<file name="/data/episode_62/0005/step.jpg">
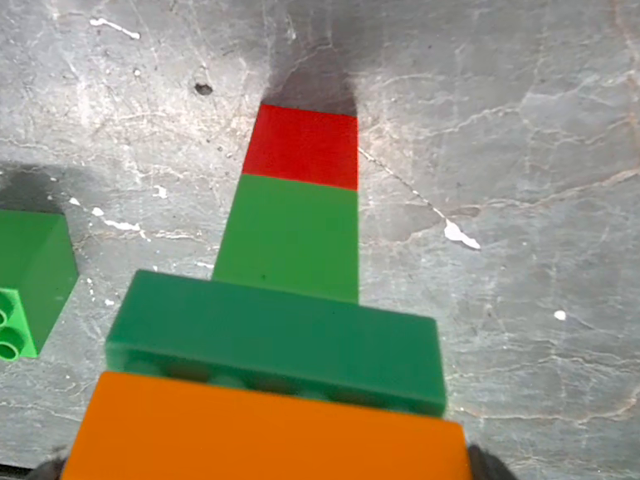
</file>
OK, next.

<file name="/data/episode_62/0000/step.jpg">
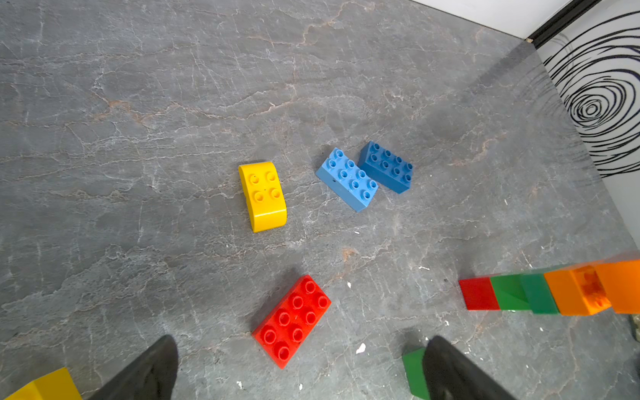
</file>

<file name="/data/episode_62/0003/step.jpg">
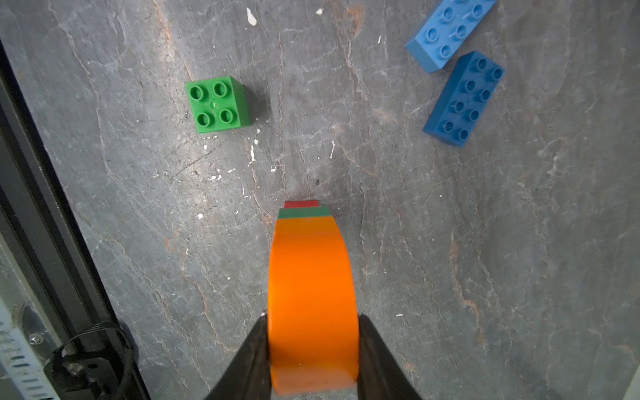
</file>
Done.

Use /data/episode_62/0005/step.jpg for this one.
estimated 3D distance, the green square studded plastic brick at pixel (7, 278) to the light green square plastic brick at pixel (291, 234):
4.2 inches
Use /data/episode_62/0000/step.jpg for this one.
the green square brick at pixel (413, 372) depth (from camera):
9.7 inches
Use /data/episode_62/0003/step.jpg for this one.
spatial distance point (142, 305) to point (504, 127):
16.1 inches
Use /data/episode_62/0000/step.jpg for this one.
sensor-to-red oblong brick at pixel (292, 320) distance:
8.2 inches
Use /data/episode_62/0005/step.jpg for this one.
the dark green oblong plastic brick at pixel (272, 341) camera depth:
4.3 inches
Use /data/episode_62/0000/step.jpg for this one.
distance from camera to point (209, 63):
10.8 inches
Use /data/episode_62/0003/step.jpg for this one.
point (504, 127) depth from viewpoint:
8.5 inches
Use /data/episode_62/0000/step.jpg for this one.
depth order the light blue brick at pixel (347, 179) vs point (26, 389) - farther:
the light blue brick at pixel (347, 179)
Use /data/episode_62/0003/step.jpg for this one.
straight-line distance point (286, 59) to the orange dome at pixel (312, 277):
6.7 inches
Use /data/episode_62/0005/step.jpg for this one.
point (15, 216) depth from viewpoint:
7.9 inches
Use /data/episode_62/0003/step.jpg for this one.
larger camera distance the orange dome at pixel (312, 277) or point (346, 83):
point (346, 83)
